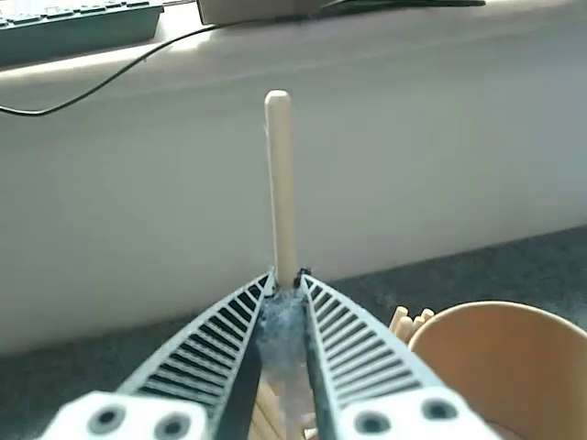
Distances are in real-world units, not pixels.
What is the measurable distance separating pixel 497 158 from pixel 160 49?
31.8cm

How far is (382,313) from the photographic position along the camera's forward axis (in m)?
0.42

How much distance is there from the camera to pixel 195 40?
0.27 meters

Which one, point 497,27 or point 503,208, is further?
point 503,208

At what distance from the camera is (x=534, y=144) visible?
401 millimetres

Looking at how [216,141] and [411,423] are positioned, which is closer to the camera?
[411,423]

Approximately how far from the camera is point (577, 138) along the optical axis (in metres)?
0.41

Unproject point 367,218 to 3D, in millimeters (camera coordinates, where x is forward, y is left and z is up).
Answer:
(418, -75, 3)

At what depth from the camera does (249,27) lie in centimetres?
27.9

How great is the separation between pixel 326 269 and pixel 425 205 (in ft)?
0.40

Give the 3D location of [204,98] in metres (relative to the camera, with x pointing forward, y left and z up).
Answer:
(0.318, 0.068, 0.095)

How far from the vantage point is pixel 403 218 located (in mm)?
426

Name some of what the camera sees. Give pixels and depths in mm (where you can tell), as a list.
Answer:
- keyboard (74,24): 261 mm
- single chopstick (281,184)
- dark cable (114,76)

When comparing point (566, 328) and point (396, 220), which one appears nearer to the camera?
point (566, 328)

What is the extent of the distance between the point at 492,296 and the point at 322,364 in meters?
0.38

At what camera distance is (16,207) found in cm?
34.3

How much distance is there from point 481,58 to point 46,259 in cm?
41.3

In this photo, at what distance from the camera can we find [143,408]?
7.5 centimetres
